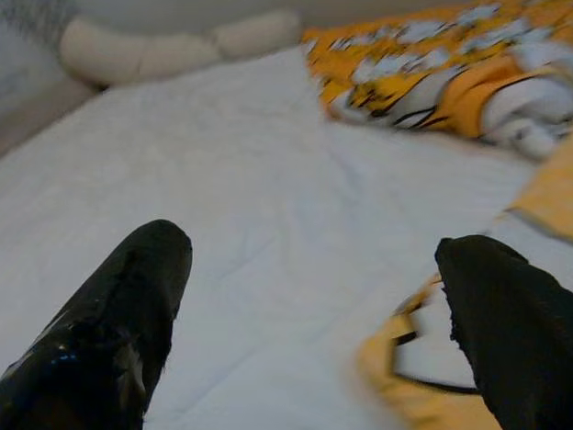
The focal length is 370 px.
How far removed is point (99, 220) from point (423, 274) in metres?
0.425

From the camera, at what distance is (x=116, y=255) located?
3.25 inches

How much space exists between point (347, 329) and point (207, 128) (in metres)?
0.541

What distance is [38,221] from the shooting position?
1.800ft

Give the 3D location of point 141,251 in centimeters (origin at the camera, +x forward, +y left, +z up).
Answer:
(8.0, 3.1, -0.8)

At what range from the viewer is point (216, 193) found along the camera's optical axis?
1.651 feet

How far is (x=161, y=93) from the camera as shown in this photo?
989mm

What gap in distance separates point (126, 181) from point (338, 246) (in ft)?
1.303

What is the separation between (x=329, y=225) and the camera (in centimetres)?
39.1

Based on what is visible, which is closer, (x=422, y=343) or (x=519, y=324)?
(x=519, y=324)

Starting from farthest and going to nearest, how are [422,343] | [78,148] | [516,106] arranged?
[78,148], [516,106], [422,343]

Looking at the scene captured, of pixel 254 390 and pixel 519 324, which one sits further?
pixel 254 390

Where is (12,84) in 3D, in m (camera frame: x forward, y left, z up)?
(0.922, 0.670, 0.320)

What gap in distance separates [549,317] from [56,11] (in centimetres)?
144.6

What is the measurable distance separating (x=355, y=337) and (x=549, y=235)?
163 mm

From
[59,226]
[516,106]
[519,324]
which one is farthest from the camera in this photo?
[59,226]

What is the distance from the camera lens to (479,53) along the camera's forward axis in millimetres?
663

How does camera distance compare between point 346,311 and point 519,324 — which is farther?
point 346,311

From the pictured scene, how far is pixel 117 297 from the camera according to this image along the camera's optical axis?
67mm

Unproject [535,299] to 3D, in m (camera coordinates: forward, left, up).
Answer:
(0.068, -0.045, -0.015)

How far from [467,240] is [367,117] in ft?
1.571

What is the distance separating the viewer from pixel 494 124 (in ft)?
1.347

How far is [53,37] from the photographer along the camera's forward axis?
1107 mm
